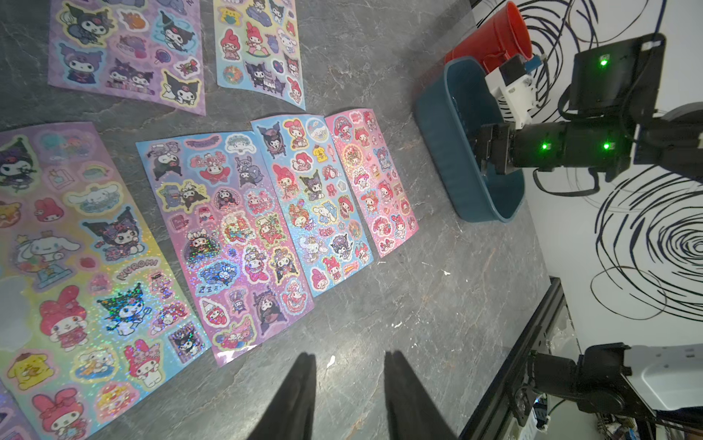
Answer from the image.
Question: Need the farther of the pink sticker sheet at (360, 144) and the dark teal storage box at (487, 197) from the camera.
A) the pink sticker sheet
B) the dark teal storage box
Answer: B) the dark teal storage box

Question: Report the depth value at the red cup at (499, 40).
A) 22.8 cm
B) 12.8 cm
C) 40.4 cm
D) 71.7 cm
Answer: C) 40.4 cm

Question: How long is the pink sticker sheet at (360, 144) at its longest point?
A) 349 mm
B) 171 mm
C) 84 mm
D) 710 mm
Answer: B) 171 mm

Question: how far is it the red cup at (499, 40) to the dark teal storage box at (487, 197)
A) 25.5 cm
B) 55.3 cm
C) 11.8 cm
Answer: A) 25.5 cm

